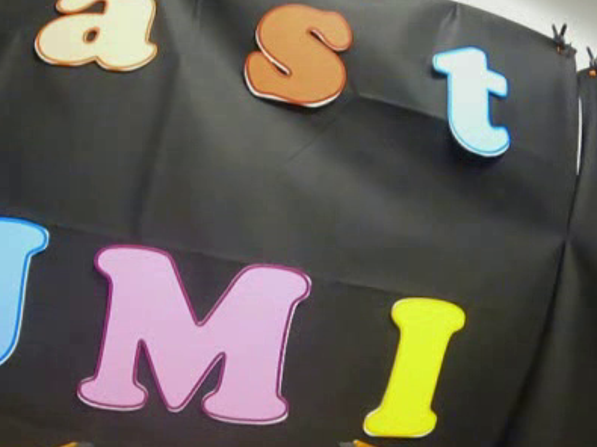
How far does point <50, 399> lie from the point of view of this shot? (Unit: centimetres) 70 cm.
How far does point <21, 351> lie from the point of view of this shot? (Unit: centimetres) 70 cm.
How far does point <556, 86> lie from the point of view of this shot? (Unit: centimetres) 107 cm.
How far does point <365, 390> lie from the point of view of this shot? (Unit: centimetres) 83 cm.
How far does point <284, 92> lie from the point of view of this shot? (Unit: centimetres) 90 cm.
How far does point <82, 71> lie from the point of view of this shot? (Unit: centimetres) 81 cm.
